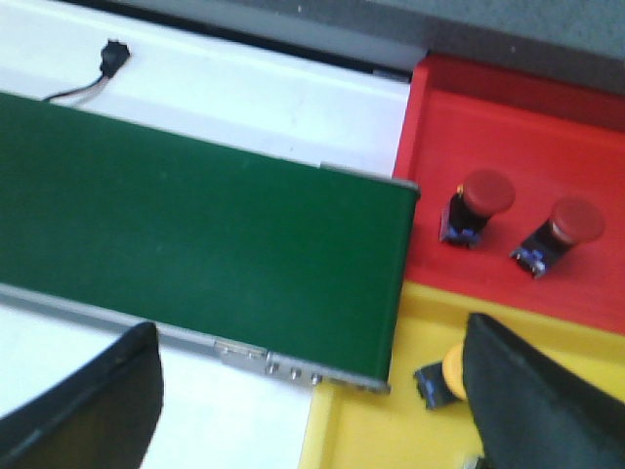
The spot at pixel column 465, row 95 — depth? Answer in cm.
49.7

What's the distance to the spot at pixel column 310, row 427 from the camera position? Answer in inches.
12.5

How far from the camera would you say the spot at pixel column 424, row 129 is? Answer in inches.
18.6

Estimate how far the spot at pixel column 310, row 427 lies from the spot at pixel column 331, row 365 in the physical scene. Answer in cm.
5.3

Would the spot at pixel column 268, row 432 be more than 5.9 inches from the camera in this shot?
Yes.

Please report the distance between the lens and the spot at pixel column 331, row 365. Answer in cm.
29.8

